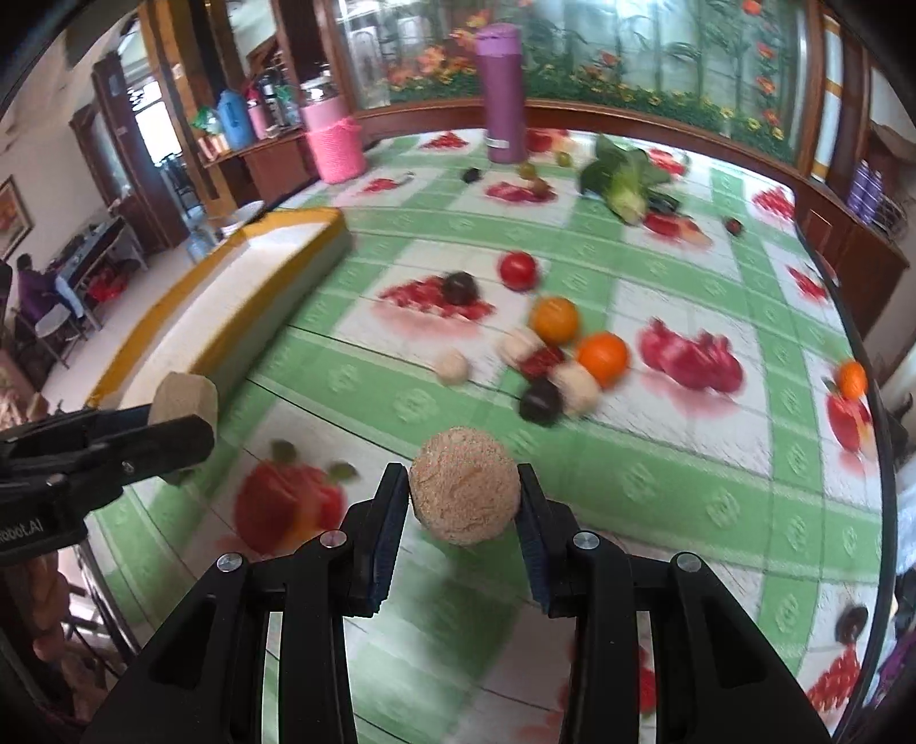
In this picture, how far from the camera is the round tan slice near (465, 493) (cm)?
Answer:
9.8 cm.
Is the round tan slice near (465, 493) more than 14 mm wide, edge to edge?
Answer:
Yes.
